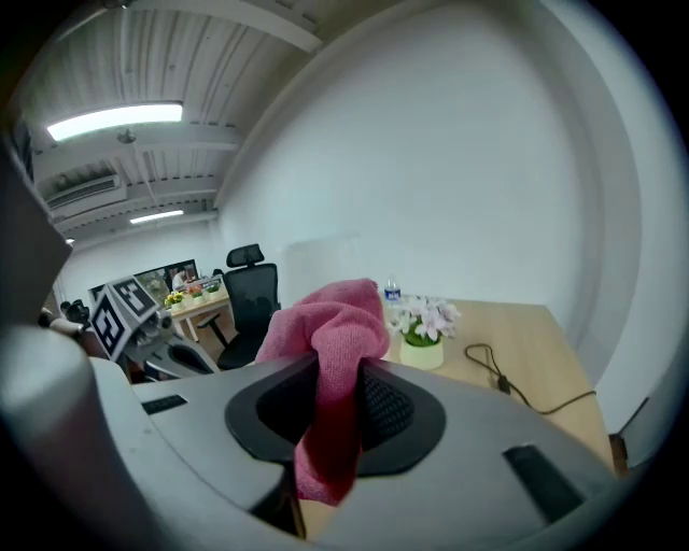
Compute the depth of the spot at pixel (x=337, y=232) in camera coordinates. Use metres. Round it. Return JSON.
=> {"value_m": 1.17}
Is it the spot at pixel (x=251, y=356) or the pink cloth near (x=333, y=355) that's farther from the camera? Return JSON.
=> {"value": "spot at pixel (x=251, y=356)"}
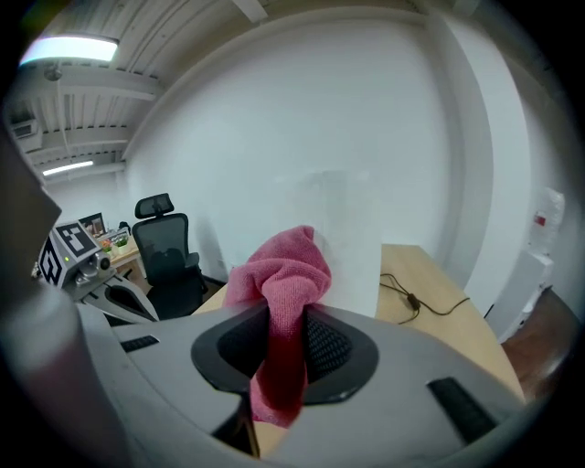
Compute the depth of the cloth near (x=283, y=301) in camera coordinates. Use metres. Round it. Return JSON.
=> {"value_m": 0.09}
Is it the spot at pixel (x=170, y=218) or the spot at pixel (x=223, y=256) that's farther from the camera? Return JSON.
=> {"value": "spot at pixel (x=223, y=256)"}
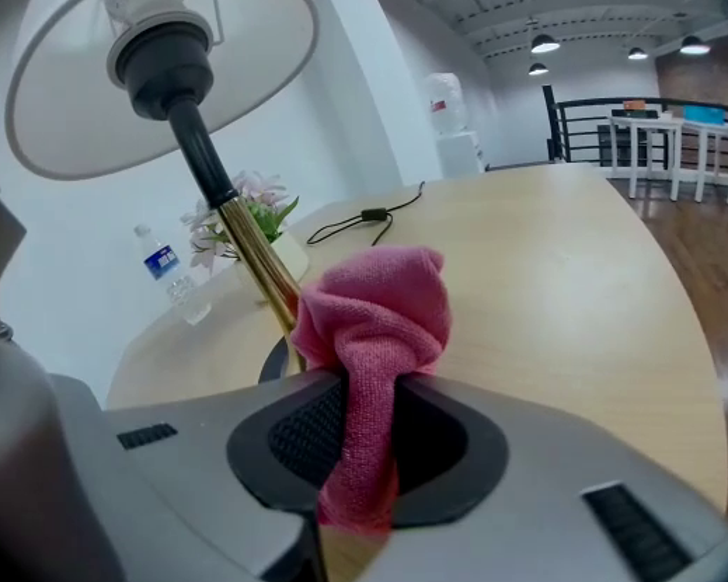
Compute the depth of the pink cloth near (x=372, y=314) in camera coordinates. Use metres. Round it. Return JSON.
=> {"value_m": 0.09}
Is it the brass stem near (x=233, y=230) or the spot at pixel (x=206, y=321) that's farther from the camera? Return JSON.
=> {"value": "spot at pixel (x=206, y=321)"}
